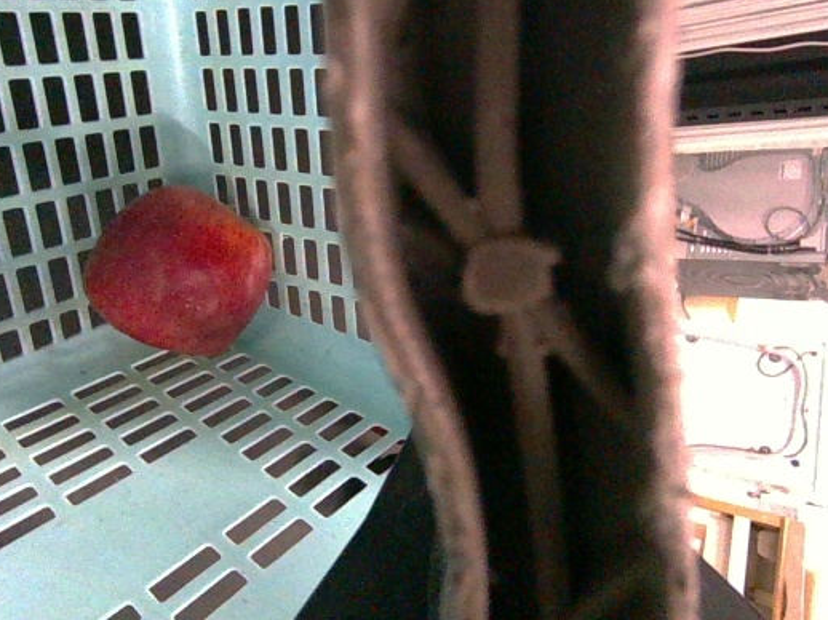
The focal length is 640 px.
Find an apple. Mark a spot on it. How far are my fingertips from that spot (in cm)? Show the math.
Where the fingertips would meet: at (480, 379), depth ~ 10.2 cm
Apple: at (178, 269), depth ~ 27.1 cm
Ahead = object depth - fingertip depth = 27.1 - 10.2 = 16.9 cm
Right of the fingertips ~ -11.4 cm
Down from the fingertips ~ -1.1 cm
Straight-line distance = sqrt(ahead**2 + right**2 + down**2) = sqrt(16.9**2 + (-11.4)**2 + (-1.1)**2) = 20.4 cm
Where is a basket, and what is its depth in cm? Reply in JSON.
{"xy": [117, 8], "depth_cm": 29.3}
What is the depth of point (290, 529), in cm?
23.2
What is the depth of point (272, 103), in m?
0.293
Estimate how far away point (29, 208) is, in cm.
28.2
